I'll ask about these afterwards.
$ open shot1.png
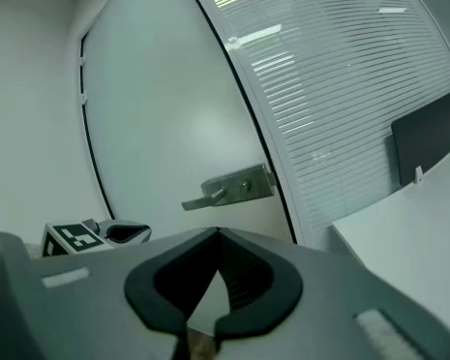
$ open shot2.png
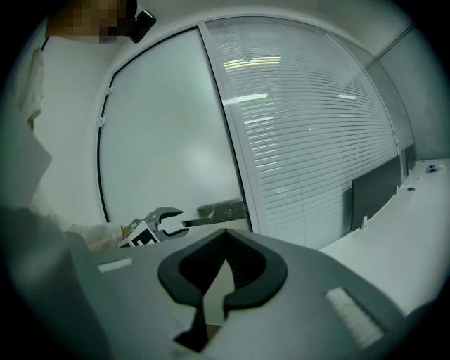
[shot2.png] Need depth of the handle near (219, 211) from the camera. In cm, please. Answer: 34.8 centimetres.
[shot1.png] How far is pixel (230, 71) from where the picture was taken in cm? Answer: 41.0 centimetres.
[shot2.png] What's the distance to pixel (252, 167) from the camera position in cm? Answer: 33.2 centimetres.
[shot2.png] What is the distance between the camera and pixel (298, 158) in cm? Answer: 32.7 centimetres.
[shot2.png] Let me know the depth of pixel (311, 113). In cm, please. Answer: 31.4 centimetres.
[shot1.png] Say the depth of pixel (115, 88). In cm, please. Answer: 51.7 centimetres.
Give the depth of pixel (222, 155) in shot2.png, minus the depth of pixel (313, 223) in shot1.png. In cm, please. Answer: -10.3 centimetres.
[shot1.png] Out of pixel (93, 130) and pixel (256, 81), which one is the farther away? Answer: Pixel (93, 130).
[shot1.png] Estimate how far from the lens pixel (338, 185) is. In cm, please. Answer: 42.2 centimetres.
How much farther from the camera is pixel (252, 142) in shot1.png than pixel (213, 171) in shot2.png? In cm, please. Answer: 8.8 centimetres.
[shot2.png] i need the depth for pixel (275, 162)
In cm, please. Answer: 33.6 centimetres.
